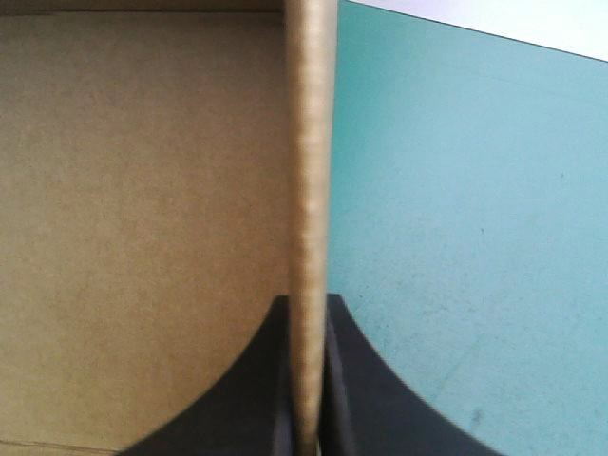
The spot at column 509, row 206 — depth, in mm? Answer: I'd estimate 409 mm.
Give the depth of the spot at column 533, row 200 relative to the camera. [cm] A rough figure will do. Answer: Somewhere near 41 cm.
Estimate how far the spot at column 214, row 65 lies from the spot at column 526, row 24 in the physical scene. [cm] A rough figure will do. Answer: ~42 cm
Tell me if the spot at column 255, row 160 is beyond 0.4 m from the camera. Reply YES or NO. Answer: NO
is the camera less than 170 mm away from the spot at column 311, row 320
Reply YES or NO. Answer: YES
